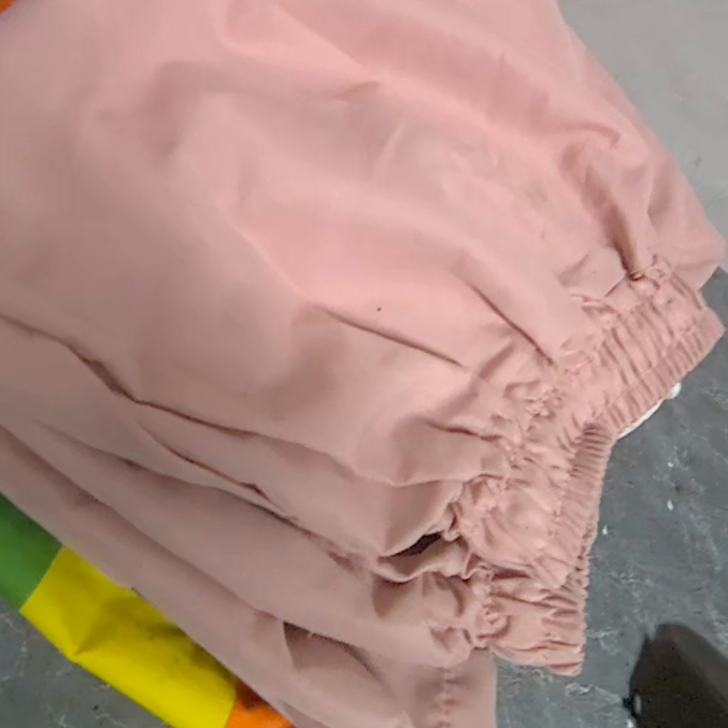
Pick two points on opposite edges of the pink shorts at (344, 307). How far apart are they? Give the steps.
Real size ~ 25.3 cm
Edges: (103, 573), (584, 46)
Size in pixels = sqrt((584 - 103)**2 + (573 - 46)**2) = 714 px
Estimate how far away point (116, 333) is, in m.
0.196
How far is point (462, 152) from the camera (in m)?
0.254
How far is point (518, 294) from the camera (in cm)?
24.2
